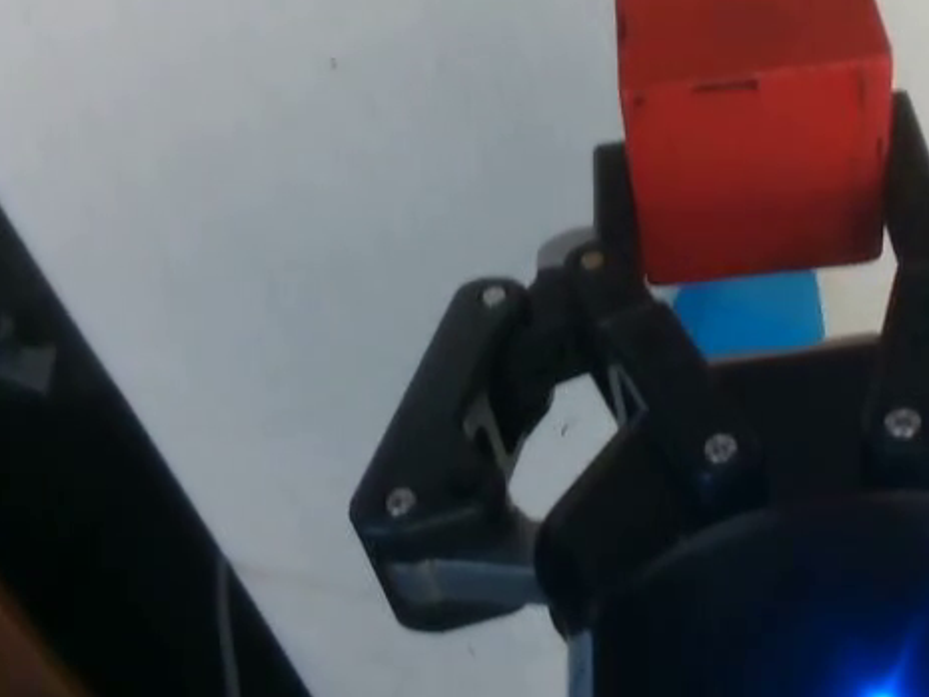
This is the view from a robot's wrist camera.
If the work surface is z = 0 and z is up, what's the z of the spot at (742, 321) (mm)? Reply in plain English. It's 51 millimetres up.
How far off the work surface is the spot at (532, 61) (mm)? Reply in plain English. Its height is 0 millimetres.
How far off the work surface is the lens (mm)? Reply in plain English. The camera is at 439 millimetres.
